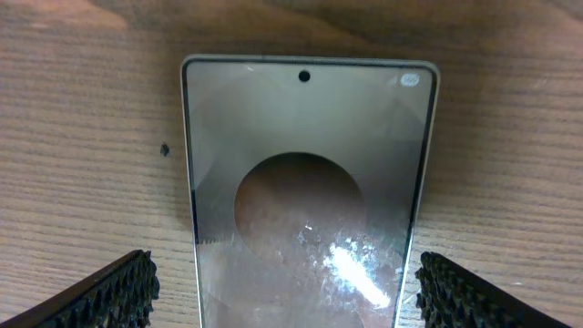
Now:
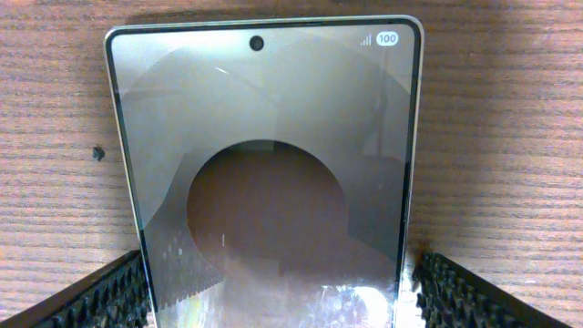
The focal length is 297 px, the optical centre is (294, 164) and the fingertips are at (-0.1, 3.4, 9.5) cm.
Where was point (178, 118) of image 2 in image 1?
[236, 129]
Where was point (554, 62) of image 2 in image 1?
[551, 102]
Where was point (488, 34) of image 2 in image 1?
[496, 76]
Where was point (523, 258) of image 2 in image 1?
[512, 263]
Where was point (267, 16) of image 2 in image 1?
[314, 53]
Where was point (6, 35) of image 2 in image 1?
[102, 52]
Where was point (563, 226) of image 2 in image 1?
[549, 239]
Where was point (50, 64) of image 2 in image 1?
[134, 76]
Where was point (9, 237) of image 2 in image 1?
[84, 212]
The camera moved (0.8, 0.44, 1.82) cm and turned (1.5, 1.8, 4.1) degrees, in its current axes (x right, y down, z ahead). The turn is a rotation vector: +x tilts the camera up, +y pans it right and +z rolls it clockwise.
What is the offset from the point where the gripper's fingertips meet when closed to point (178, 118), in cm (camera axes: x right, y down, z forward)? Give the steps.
In image 1: (236, 129)
Lens distortion: small
Without the rotation = (236, 129) rotated by (-1.5, -1.8, -4.1) degrees = (224, 141)
Shift in x = 224 - 178 = 46 px
Pixels from centre = 224 - 294 = -70 px
Depth = (focal length * move right - pixels from centre * move ahead) / shift = (297 * 0.8 - (-70) * 1.82) / 46 = (237.6 - (-127.4)) / 46 = 365 / 46 = 7.9 cm
Right of the camera = (x - centre x) * depth / focal length = (178 - 294) * 7.9 / 297 = -3.1 cm
Down from the camera = (y - centre y) * depth / focal length = (118 - 164) * 7.9 / 297 = -1.2 cm
From the fingertips = (right, down, depth) - fingertips = (-3.1, -1.2, 7.9) - (-0.1, 3.4, 9.5) = (-3.0, -4.6, -1.6) cm
Would closing now pinch that exact spot? no
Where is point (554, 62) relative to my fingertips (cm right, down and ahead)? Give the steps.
In image 1: (551, 102)
Lens distortion: small
Without the rotation = (551, 102) rotated by (-1.5, -1.8, -4.1) degrees = (529, 94)
Shift in y = 94 - 62 = 32 px
Pixels from centre = 94 - 164 = -70 px
Depth = (focal length * move down - pixels from centre * move ahead) / shift = (297 * 0.44 - (-70) * 1.82) / 32 = (130.68 - (-127.4)) / 32 = 258.08 / 32 = 8.1 cm
Right of the camera = (x - centre x) * depth / focal length = (554 - 294) * 8.1 / 297 = 7.1 cm
Down from the camera = (y - centre y) * depth / focal length = (62 - 164) * 8.1 / 297 = -2.8 cm
From the fingertips = (right, down, depth) - fingertips = (7.1, -2.8, 8.1) - (-0.1, 3.4, 9.5) = (7.2, -6.2, -1.4) cm
Would closing now pinch that exact spot? no
